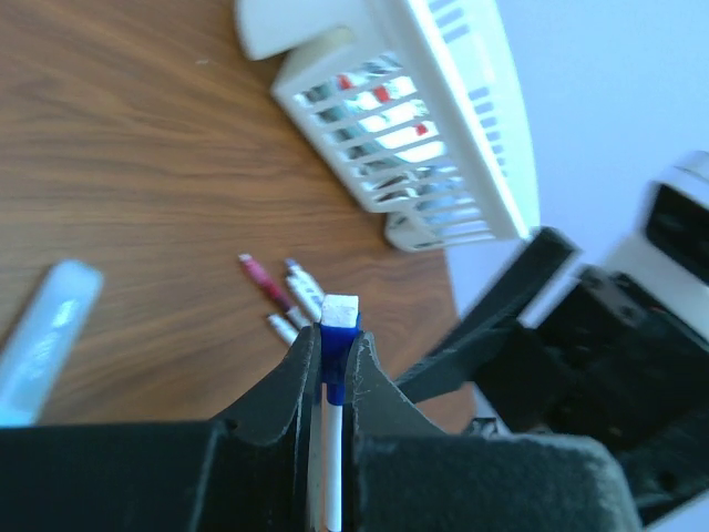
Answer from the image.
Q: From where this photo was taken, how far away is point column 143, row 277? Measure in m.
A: 0.257
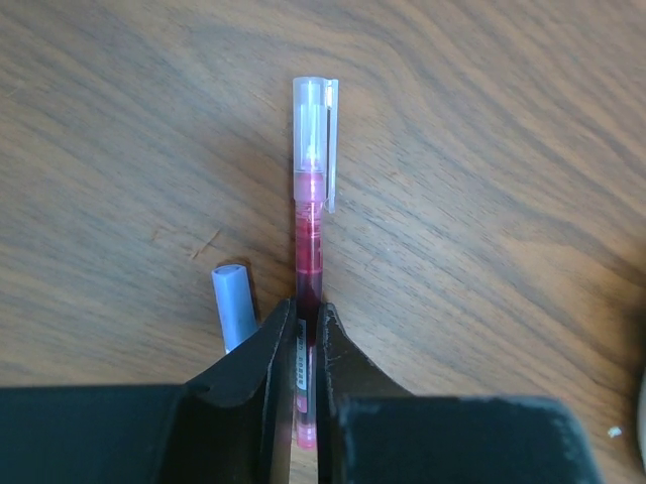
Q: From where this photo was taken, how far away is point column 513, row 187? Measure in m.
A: 0.153
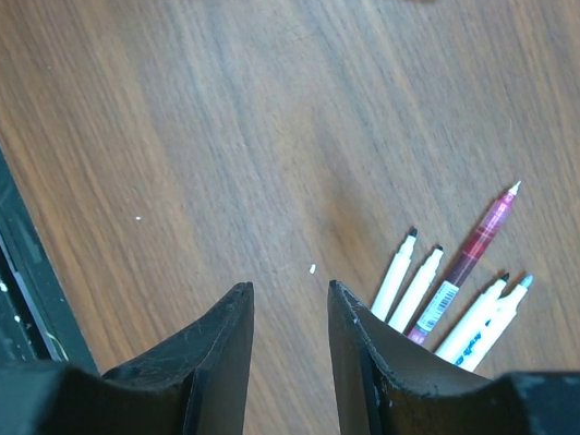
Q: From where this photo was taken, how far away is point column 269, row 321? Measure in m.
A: 0.259
